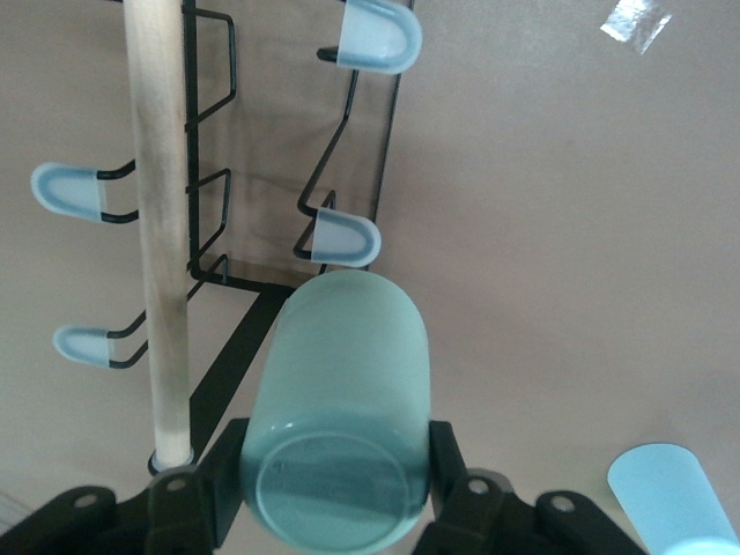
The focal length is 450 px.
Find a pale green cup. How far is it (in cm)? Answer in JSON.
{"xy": [347, 382], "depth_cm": 13.0}
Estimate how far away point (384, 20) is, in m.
0.129
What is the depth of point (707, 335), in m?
0.332
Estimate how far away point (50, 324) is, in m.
0.381
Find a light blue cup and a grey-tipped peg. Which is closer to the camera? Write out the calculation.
Light blue cup: at (665, 491), depth ≈ 35.2 cm
Grey-tipped peg: at (343, 238), depth ≈ 16.1 cm
Comparison: 16.1 < 35.2
Closer: grey-tipped peg
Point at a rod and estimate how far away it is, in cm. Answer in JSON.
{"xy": [157, 231], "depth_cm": 13.5}
